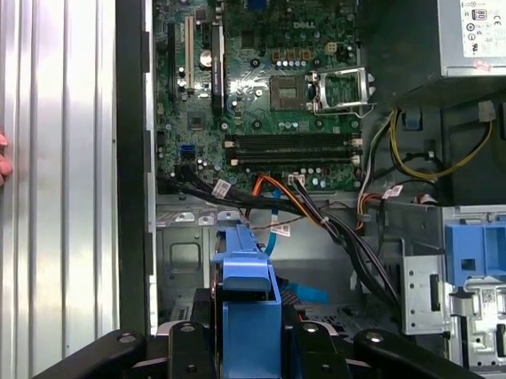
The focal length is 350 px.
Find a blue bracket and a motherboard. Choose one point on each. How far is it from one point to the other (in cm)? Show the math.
Blue bracket: at (250, 321), depth ≈ 12.4 cm
Motherboard: at (258, 81), depth ≈ 42.6 cm
Difference in the image plane ≈ 16.5 cm
Depth difference = 42.6 − 12.4 = 30.2 cm
Distance = √(difference in the image plane² + depth difference²) = √(16.5² + 30.2²) = 34.4 cm
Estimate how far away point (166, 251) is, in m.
0.427
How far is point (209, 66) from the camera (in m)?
0.417
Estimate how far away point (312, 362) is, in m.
0.092
